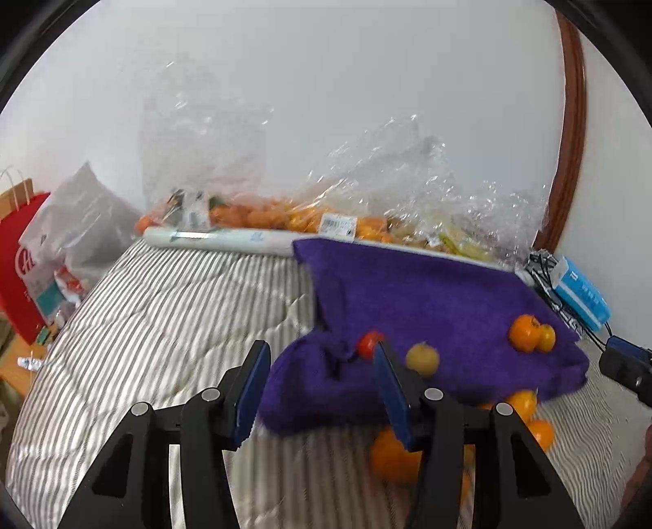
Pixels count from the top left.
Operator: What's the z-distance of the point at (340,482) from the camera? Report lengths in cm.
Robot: around 11.5 centimeters
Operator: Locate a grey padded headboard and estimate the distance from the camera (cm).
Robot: I can't see the grey padded headboard here.
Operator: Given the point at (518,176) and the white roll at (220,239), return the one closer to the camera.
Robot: the white roll at (220,239)
